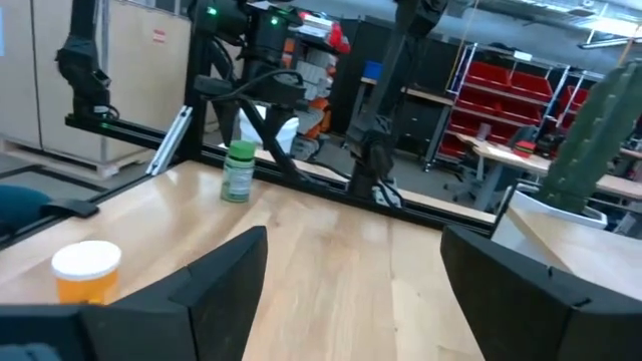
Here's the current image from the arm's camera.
Prompt: After mirroring the image left-to-right, would the green-capped medicine bottle at column 239, row 159 sit to the left or right of the white cap at column 85, row 260?
Response: left

Prompt: Suppose the frame gets spun around a half turn. Would the green-capped medicine bottle at column 239, row 159 then be to the left or right of the white cap at column 85, row 260?
Response: left

Prompt: Cropping in from just one edge, from which edge, top or bottom, would the green-capped medicine bottle at column 239, row 159 survive longer than the white cap at column 85, row 260?
Response: bottom

